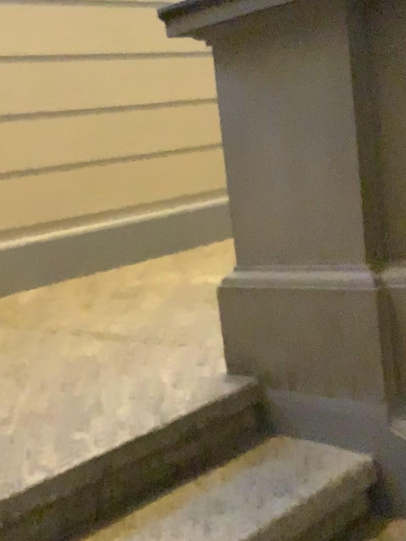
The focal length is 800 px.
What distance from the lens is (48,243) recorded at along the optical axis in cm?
447

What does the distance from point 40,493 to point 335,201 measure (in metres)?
0.95

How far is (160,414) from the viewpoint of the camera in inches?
77.2

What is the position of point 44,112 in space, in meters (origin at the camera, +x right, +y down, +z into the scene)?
(-0.90, -0.89, 4.54)

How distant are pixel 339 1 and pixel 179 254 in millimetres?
3130

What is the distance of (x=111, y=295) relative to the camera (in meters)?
3.74

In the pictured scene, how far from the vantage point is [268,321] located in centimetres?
209

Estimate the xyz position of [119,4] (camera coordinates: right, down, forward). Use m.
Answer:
(-0.52, -1.62, 4.97)

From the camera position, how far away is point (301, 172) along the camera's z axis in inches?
78.2

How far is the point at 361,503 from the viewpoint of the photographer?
192 cm

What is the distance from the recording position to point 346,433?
1.98 metres

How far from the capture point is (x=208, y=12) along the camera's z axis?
1978mm

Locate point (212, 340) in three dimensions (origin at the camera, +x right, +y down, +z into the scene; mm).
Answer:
(31, 232, 2667)

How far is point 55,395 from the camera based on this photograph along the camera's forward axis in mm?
2229

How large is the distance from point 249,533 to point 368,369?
1.65 feet
